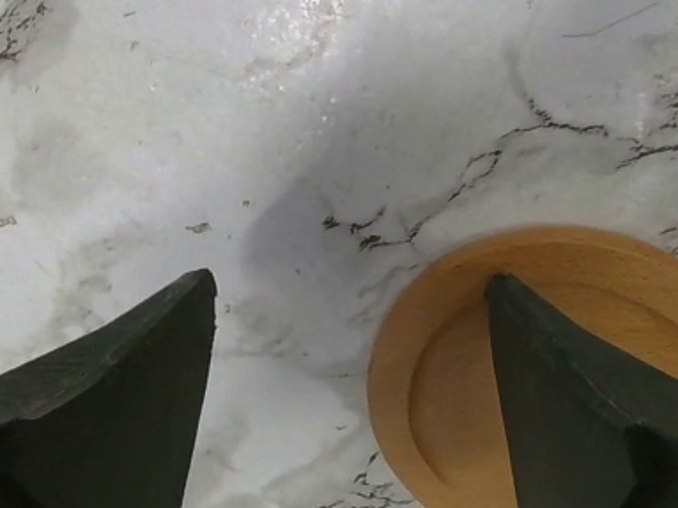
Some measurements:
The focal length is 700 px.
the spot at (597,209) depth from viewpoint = 144 mm
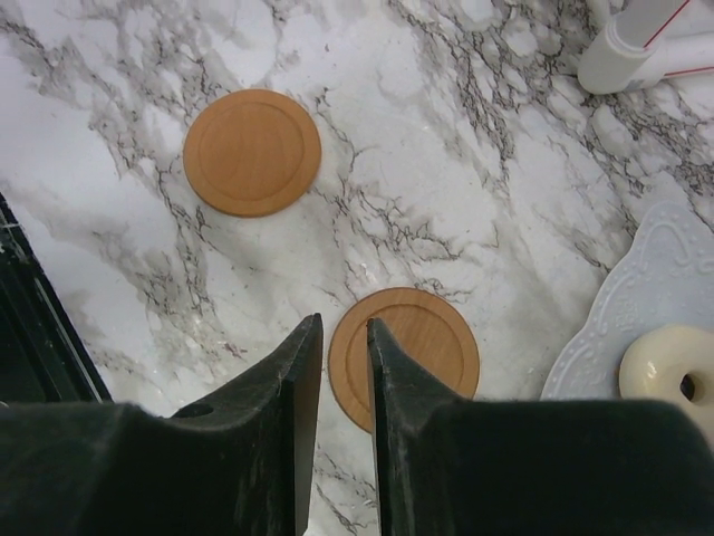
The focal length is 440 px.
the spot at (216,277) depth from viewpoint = 276 mm
